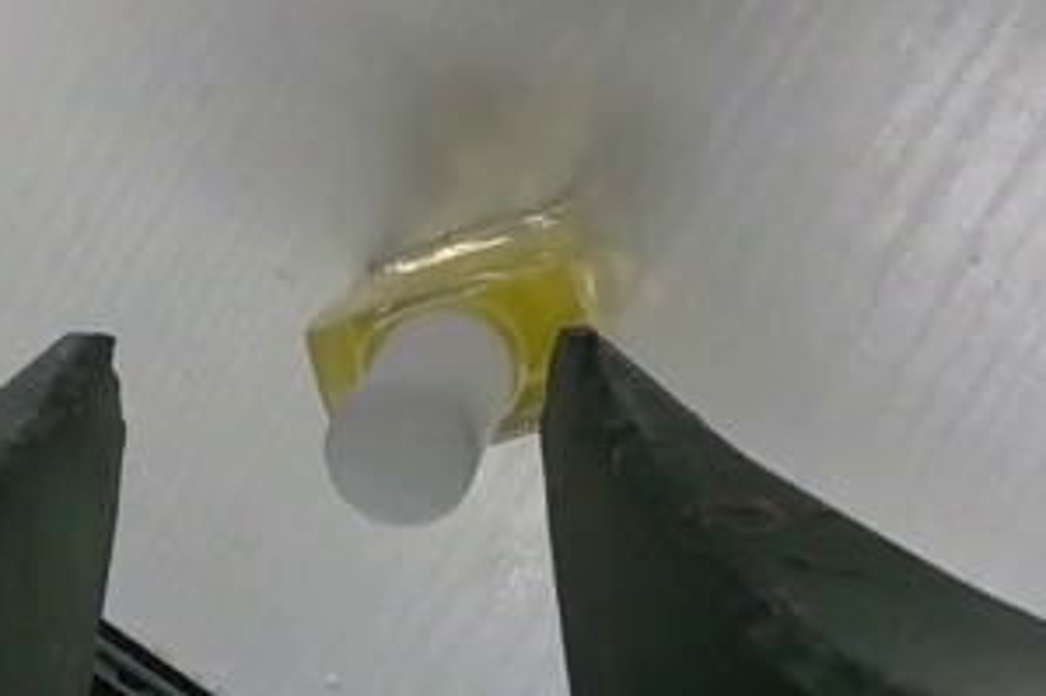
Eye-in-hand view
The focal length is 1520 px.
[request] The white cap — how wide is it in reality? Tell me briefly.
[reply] About 1.4 cm, judging by the image.
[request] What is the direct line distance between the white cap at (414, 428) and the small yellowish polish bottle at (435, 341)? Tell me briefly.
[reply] Close to 1.8 cm.
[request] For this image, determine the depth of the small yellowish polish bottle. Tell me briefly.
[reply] The camera is 16.6 cm from the small yellowish polish bottle.
